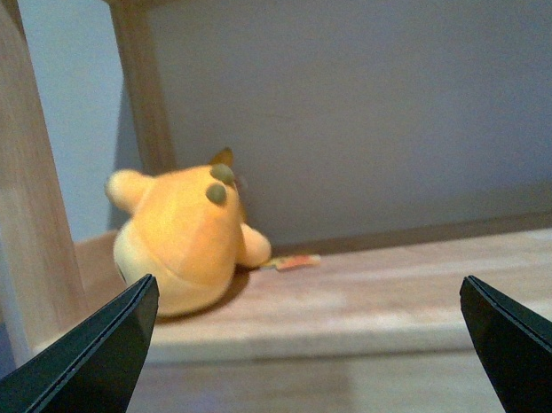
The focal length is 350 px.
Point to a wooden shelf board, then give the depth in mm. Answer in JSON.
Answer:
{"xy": [393, 286], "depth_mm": 289}

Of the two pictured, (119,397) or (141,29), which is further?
(141,29)

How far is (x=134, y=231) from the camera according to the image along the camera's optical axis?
28.0 centimetres

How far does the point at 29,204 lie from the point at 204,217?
0.460 feet

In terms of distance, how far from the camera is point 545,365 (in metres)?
0.072

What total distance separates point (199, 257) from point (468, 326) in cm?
21.3

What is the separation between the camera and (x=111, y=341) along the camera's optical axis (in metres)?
0.077

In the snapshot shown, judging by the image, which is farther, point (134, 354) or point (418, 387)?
point (418, 387)

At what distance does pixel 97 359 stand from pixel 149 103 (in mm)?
491

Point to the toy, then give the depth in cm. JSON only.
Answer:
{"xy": [185, 237], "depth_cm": 27.7}

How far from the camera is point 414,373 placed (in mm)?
214

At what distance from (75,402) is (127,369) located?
0.018m

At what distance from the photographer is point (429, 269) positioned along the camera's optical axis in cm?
32.0

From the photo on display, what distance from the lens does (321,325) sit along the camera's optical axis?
0.782ft

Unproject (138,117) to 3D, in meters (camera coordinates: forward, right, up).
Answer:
(0.488, -0.190, 0.123)

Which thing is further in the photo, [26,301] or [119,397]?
[26,301]

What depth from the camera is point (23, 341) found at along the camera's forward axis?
267 mm

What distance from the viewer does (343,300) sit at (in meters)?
0.276

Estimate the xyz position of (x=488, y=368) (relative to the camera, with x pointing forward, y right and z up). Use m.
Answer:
(0.088, 0.054, -0.041)
